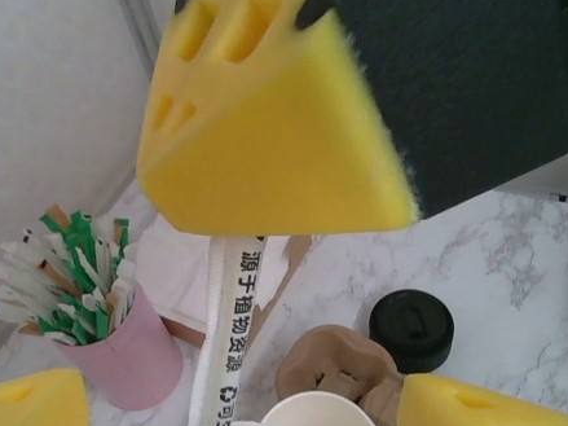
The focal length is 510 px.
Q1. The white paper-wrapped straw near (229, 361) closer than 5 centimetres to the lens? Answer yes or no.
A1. No.

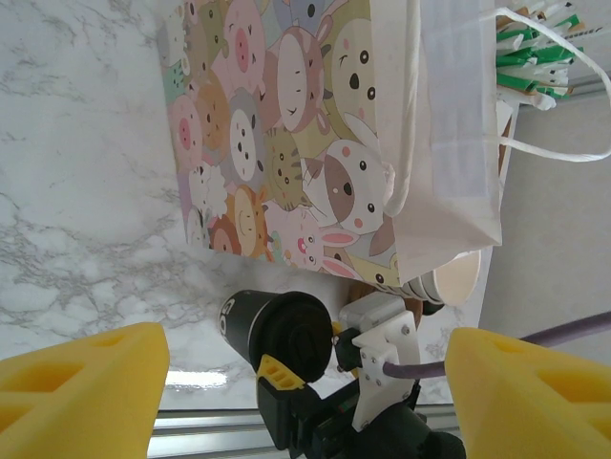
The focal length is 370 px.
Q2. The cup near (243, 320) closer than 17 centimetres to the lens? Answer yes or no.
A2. No.

